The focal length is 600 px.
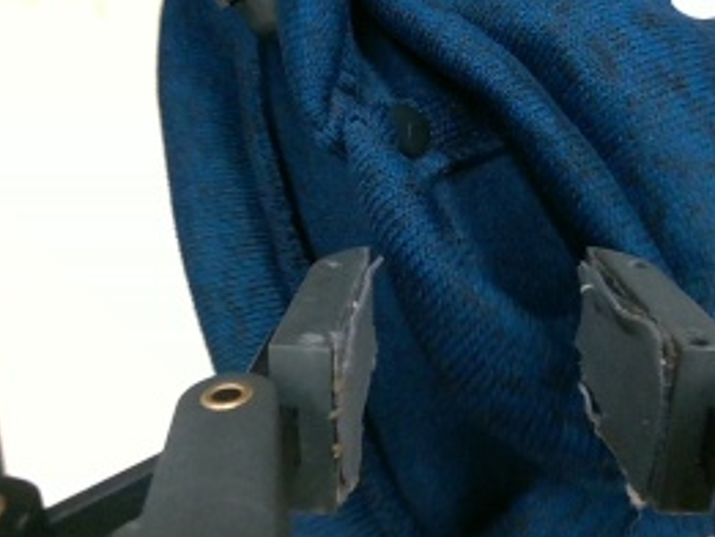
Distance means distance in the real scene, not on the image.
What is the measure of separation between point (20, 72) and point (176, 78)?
0.219 ft

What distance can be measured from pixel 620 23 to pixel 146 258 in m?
0.14

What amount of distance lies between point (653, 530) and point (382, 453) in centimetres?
5.5

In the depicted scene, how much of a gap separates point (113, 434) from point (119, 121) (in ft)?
0.32

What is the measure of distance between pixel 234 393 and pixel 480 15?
0.11 m

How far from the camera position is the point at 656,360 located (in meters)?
0.07

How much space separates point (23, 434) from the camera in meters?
0.17

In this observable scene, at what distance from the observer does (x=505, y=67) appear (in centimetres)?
12.1

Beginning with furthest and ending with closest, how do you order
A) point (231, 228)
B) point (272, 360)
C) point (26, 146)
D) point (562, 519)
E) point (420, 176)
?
1. point (26, 146)
2. point (231, 228)
3. point (420, 176)
4. point (562, 519)
5. point (272, 360)

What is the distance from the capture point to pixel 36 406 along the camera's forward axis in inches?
6.69

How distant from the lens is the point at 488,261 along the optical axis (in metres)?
0.12

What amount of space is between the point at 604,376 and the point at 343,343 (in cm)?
3.9

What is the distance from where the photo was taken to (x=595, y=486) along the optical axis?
104 millimetres

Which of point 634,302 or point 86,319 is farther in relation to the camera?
point 86,319

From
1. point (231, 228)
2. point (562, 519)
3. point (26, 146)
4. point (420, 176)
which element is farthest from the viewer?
point (26, 146)

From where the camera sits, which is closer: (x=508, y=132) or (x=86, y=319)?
(x=508, y=132)

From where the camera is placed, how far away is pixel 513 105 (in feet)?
0.38

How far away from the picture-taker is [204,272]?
0.15 m

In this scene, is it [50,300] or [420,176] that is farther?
[50,300]

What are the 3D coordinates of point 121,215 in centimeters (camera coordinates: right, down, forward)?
(-7.0, -1.6, 18.8)

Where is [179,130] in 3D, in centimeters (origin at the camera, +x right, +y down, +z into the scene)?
(-4.9, -3.9, 17.3)

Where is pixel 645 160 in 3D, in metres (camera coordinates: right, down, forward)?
(0.057, -0.021, 0.112)

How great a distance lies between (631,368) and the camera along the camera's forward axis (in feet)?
0.25
